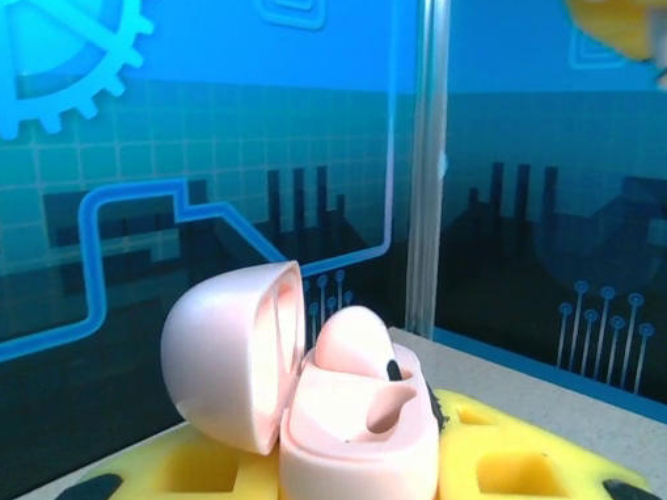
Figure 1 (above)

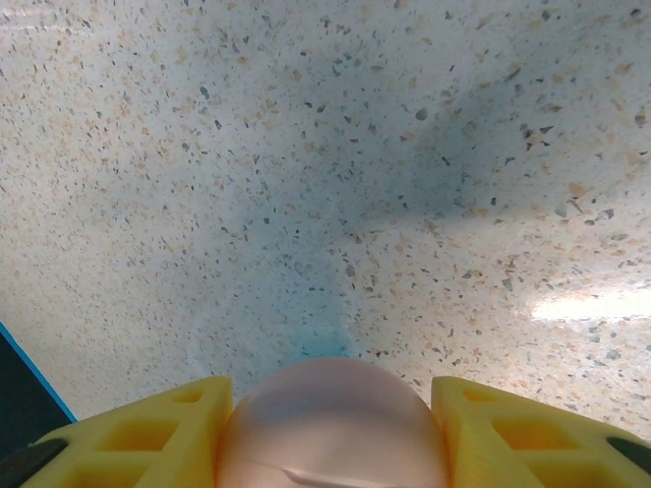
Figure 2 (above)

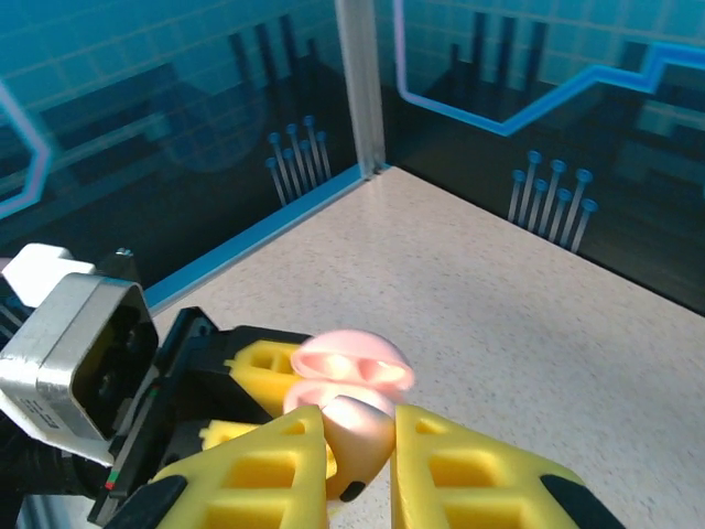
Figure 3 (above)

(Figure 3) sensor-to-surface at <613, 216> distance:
22.3 in
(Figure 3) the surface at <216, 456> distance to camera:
2.7 in
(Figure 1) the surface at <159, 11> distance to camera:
20.8 in
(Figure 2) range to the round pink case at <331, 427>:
2.9 in
